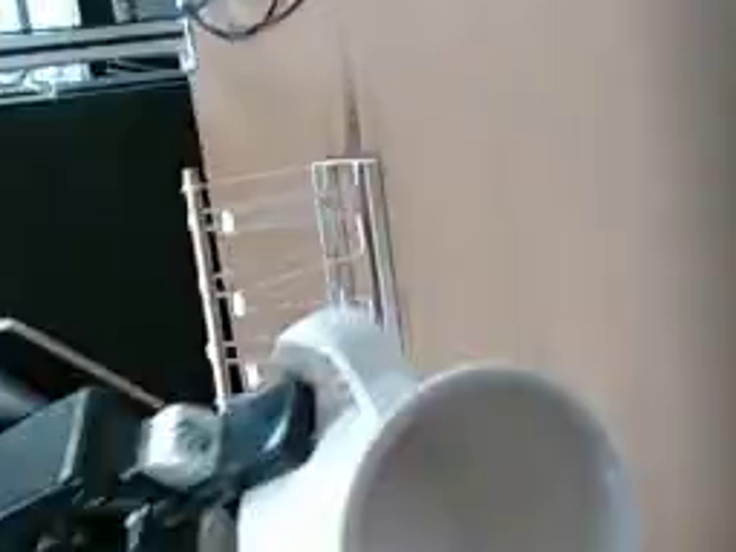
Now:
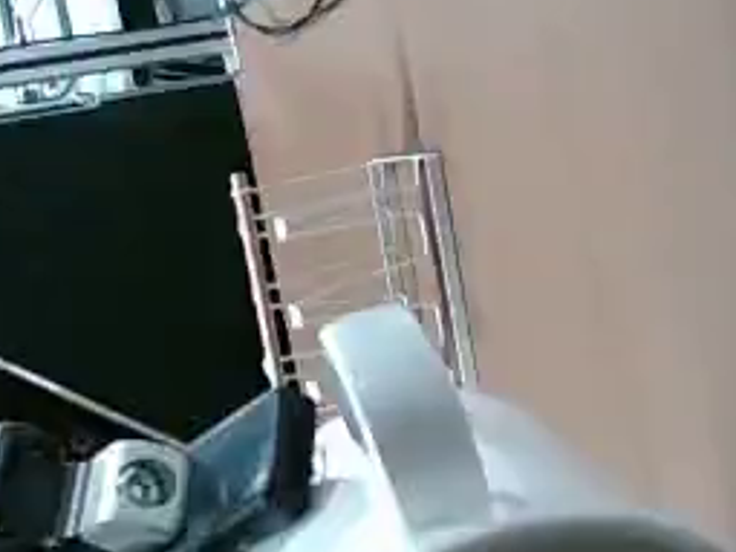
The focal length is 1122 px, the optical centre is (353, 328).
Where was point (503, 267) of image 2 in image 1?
[432, 266]
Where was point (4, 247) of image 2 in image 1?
out of view
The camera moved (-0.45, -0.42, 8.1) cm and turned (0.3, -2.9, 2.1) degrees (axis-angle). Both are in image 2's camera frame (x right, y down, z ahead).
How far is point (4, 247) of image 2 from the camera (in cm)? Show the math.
Match in image 1: out of view, so can't triangulate
Depth ≈ 139.5 cm
